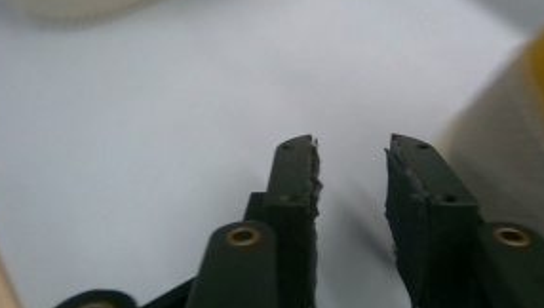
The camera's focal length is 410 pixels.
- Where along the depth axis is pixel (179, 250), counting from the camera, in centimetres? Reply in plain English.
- The range from the camera to pixel (179, 250) is 12.0 centimetres.
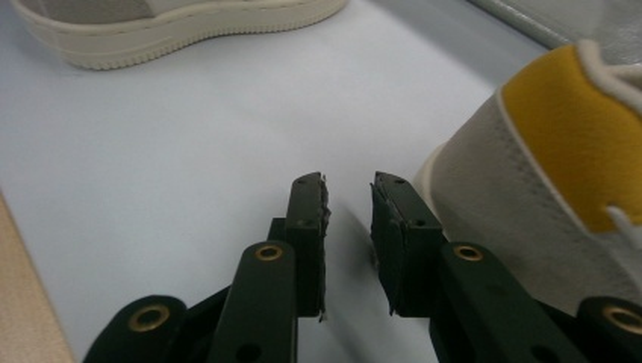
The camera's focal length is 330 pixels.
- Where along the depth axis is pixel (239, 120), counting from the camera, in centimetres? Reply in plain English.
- The range from the camera to pixel (239, 120) is 14.0 centimetres.
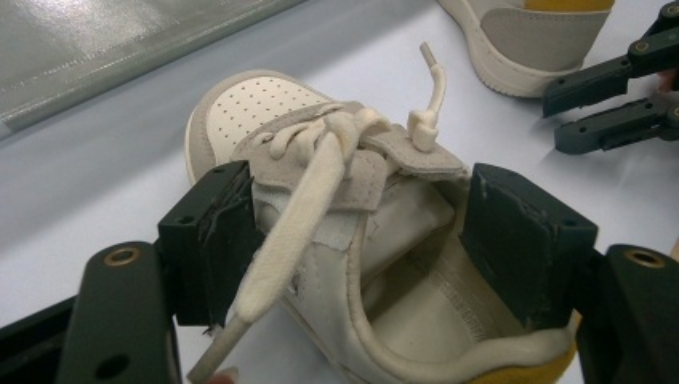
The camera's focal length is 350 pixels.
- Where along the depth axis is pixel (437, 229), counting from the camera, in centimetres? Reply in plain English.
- The range from the camera to pixel (437, 229) is 11.5 centimetres.
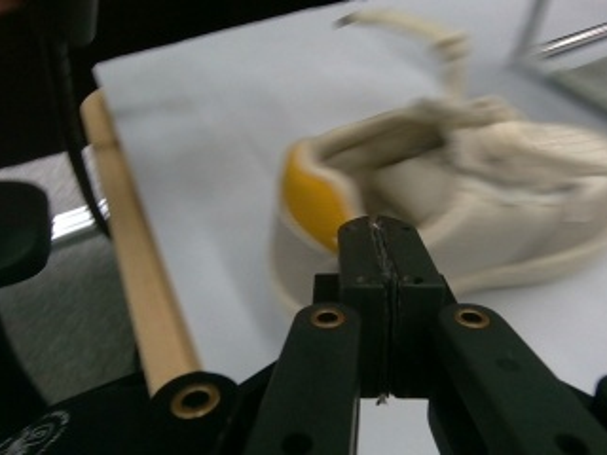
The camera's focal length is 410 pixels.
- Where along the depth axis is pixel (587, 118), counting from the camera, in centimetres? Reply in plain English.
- The range from the camera to pixel (587, 118) is 23.3 centimetres.
